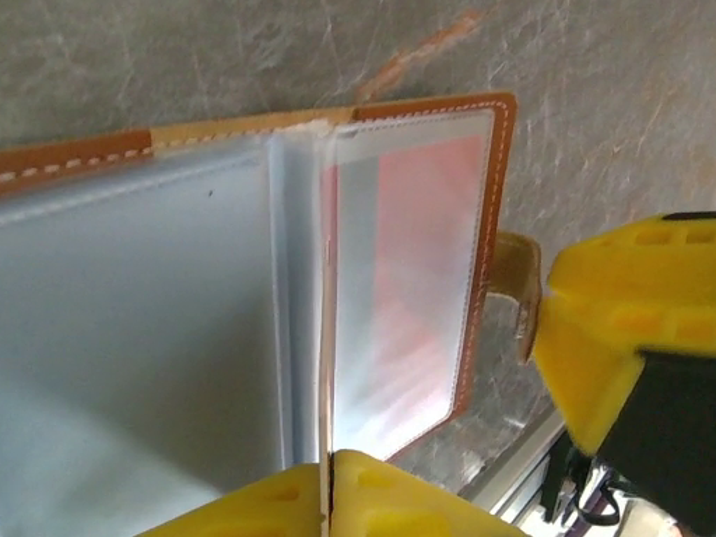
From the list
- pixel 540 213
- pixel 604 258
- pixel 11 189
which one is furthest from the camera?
pixel 540 213

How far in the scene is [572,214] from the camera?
255 mm

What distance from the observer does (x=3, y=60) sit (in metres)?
0.07

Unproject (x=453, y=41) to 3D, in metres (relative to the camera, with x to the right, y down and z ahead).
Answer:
(0.024, -0.058, 0.143)

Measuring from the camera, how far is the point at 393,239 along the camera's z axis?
12.7cm

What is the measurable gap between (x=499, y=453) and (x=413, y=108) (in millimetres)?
205

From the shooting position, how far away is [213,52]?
0.09 metres

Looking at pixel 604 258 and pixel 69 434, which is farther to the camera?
pixel 604 258

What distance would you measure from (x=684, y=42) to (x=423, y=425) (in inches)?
11.09

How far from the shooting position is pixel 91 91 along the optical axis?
0.251 ft

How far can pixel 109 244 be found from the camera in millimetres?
79

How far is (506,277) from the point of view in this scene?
0.17 m

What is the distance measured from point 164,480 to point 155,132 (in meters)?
0.06

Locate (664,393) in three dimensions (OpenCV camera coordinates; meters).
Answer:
(0.070, 0.029, 0.128)

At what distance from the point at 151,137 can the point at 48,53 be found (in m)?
0.02

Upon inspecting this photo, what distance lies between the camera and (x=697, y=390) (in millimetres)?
123

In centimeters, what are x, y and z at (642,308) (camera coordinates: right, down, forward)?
(7.2, 1.0, 14.3)

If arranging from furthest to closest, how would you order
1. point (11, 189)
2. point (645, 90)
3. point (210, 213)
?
1. point (645, 90)
2. point (210, 213)
3. point (11, 189)

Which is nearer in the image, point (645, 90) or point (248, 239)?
point (248, 239)

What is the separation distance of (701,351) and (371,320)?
0.07m

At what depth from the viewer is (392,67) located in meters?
0.13

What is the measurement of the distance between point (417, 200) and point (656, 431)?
7.9 centimetres
